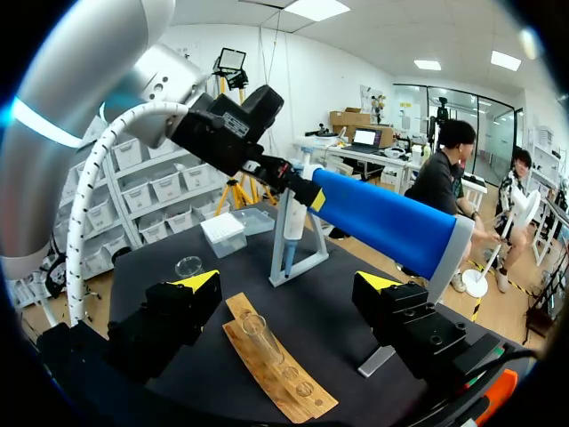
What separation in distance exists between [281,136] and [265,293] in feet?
8.435

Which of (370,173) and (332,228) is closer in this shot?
(332,228)

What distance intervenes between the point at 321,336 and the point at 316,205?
0.824 feet

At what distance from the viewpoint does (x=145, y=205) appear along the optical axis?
1.399 meters

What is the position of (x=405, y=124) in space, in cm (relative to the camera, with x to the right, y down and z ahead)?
(302.6, -213.9, 378.6)

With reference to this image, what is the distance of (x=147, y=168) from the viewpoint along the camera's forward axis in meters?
1.539

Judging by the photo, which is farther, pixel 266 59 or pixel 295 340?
pixel 266 59

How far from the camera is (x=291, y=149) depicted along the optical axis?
281.2 centimetres

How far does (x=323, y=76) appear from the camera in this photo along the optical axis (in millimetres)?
2693

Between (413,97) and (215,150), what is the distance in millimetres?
6010

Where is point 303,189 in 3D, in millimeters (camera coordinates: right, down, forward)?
(17, -19, 200)

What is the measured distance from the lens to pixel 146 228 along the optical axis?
1526 mm

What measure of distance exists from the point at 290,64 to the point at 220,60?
5.288 ft

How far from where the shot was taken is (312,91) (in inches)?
105.56

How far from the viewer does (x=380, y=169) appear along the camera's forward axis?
3.159 meters

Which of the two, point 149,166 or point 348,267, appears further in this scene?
point 149,166

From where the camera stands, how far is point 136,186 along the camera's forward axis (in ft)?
4.597
